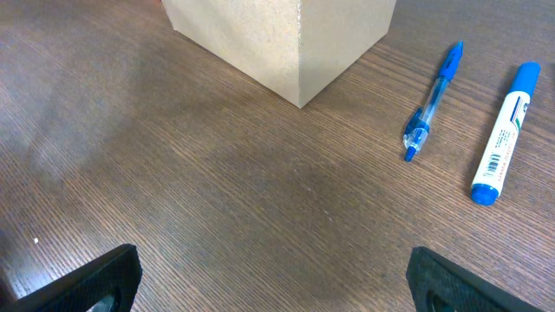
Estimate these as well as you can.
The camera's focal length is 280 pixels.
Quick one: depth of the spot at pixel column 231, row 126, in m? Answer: 0.243 m.
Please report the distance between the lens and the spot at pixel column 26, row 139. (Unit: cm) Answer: It's 26.0 cm away.
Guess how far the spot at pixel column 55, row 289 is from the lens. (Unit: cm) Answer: I'd estimate 6.3 cm.
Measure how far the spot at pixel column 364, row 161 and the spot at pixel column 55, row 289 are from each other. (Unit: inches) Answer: It comes to 7.6 in.
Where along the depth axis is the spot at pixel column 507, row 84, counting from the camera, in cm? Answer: It's about 23.7 cm away.
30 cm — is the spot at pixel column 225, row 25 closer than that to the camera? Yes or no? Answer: yes
